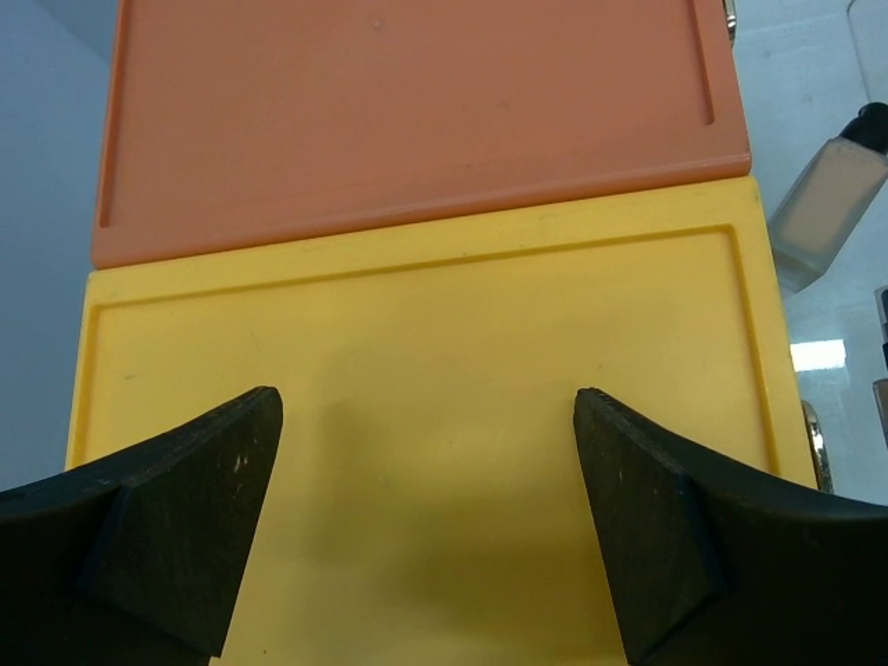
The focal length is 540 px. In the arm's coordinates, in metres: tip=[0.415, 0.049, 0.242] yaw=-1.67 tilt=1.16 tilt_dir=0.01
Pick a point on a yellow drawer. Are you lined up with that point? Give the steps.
Yellow drawer: at (418, 319)
Where the gripper would land if lowered straight down: (442, 408)
Error right in the image ≈ -0.007 m
Error up in the image ≈ 0.028 m
Image right, in the arm's axes = (cos(yaw), sin(yaw)) = (cos(-1.67), sin(-1.67)) = (-0.099, -0.995)
Image up, in the arm's axes = (-sin(yaw), cos(yaw)) = (0.995, -0.099)
Move = error right × image right + error up × image up = -0.007 × (-0.099, -0.995) + 0.028 × (0.995, -0.099) = (0.029, 0.004) m
Goal = tip + move = (0.415, 0.049) + (0.029, 0.004) = (0.444, 0.053) m
Distance to move = √(0.029² + 0.004²) = 0.029 m
Lined up (within 0.02 m)? 0.029 ≥ 0.02, so no
